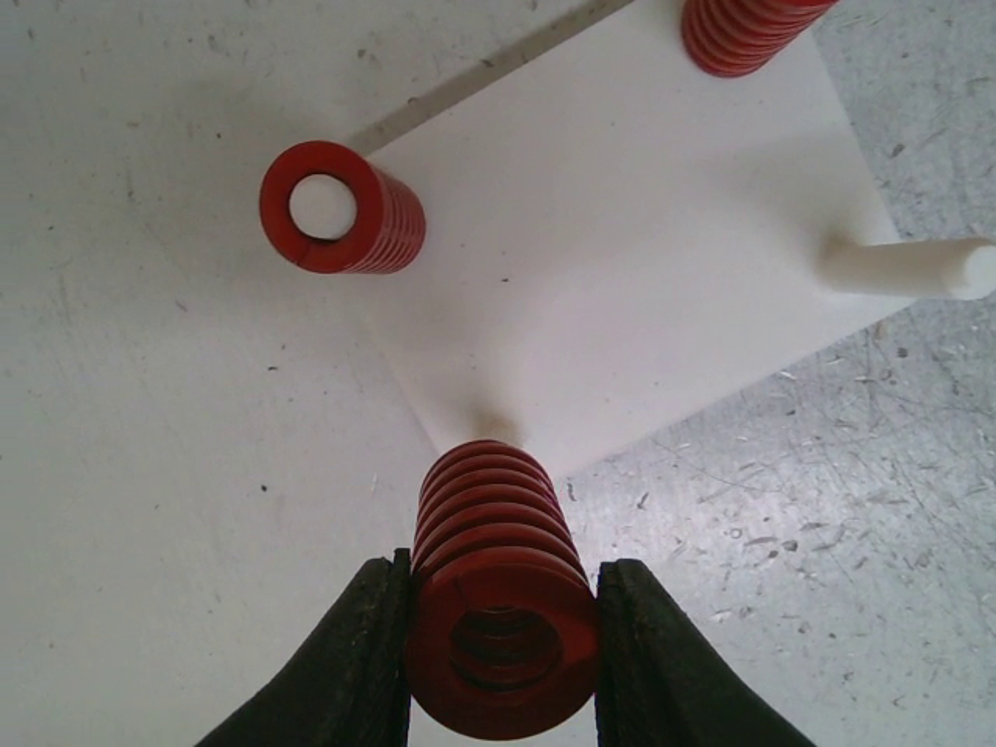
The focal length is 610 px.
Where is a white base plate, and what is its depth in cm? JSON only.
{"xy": [634, 210], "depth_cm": 18.5}
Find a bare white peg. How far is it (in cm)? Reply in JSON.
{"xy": [956, 268], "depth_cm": 12.9}
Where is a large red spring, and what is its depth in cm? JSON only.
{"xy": [732, 38], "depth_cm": 15.3}
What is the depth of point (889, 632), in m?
0.22
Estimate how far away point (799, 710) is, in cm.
22.8
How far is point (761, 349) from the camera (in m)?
0.19
